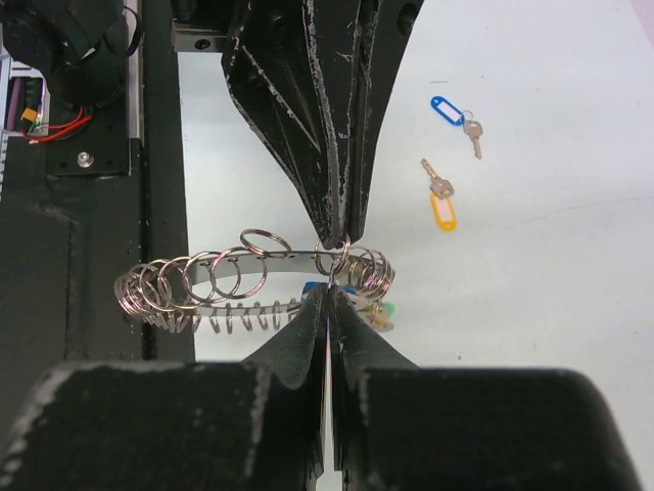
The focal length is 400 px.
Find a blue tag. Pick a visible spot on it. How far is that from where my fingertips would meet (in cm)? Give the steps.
Where the fingertips would meet: pixel (328, 293), depth ≈ 14.9 cm
Blue tag: pixel (441, 104), depth ≈ 49.0 cm
Forward = object depth - fingertip depth = 49.0 - 14.9 = 34.1 cm
Right of the fingertips ≈ 13.7 cm
Down from the fingertips ≈ -19.3 cm
Straight-line distance = √(forward² + right² + down²) = √(34.1² + 13.7² + (-19.3)²) = 41.5 cm
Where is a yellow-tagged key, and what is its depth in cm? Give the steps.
Location: (444, 209)
Edge pixels: (440, 198), (450, 231)
Span in the image = √((450 - 440)² + (231 - 198)²) = 34 px
Physical span ≈ 3.8 cm
Distance from the camera = focal length · physical span / span in the image = 400 · 3.8 / 34 = 44.7 cm
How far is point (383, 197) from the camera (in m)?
0.434
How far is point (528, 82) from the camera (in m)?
0.532
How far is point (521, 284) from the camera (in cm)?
43.1
